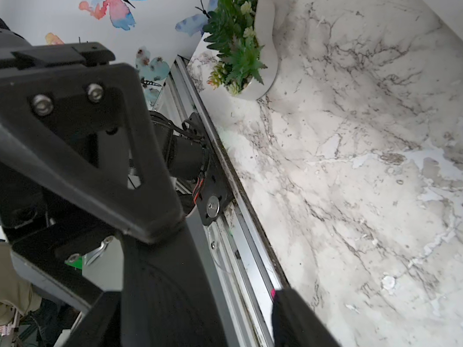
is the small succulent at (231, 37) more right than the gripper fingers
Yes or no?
Yes
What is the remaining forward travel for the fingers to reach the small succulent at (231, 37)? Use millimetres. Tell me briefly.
Roughly 341 mm.
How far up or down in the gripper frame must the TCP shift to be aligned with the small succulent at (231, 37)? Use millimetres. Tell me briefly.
Should be 32 mm up.
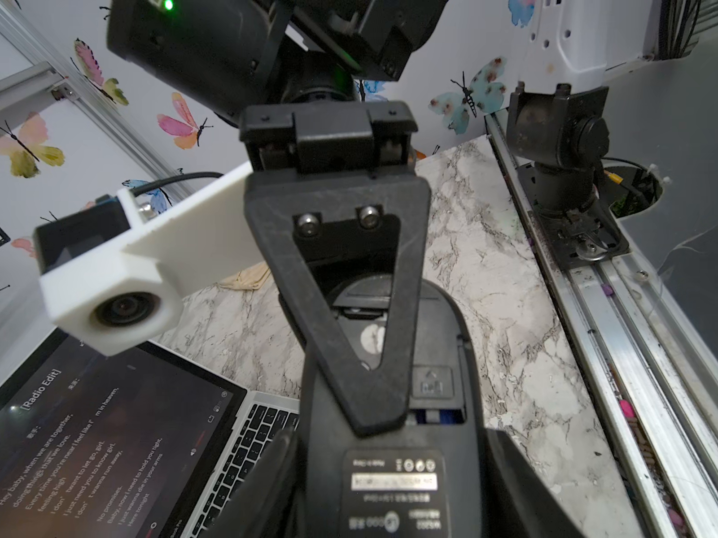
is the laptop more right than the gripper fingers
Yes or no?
No
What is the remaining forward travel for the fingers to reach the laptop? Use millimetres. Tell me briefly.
Roughly 132 mm.
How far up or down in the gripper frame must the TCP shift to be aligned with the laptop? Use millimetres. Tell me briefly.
Should be 189 mm down.
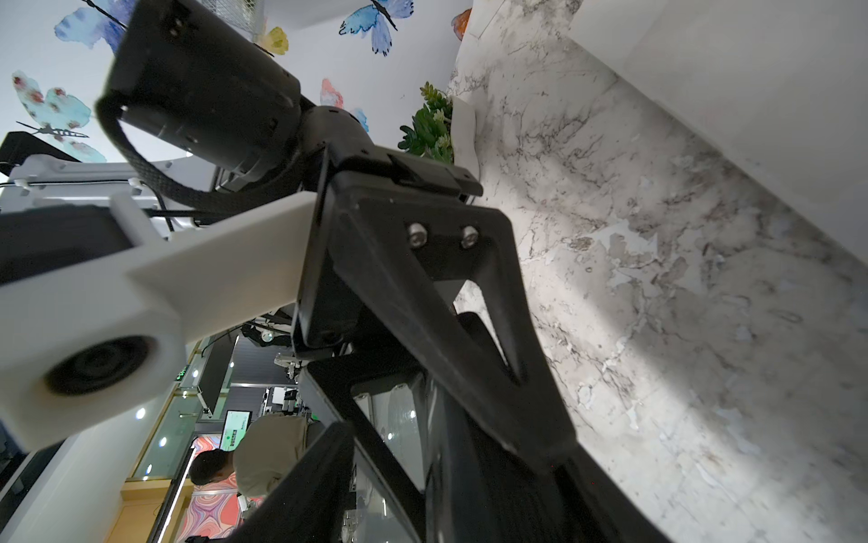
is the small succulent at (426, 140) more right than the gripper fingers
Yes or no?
No
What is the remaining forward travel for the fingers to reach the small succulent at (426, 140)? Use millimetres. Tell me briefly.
Roughly 332 mm.
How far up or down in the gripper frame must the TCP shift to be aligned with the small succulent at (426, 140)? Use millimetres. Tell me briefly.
Should be 54 mm up.
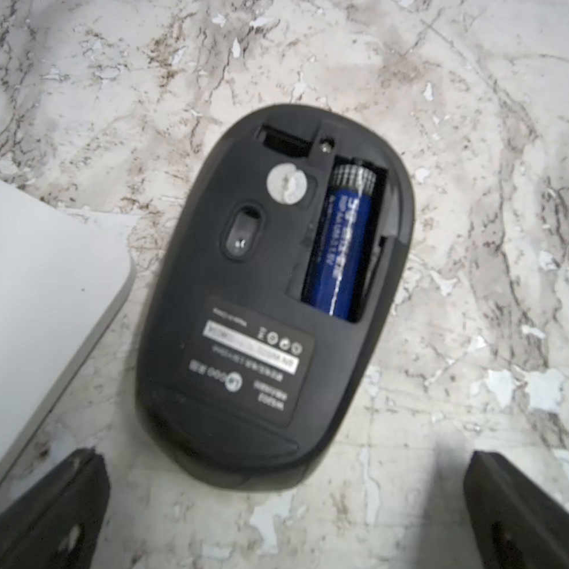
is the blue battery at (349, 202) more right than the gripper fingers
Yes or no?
Yes
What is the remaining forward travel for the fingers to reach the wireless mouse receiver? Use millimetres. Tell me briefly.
Roughly 32 mm.
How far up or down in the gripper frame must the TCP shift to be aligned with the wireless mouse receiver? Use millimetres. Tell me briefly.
Should be 40 mm up.
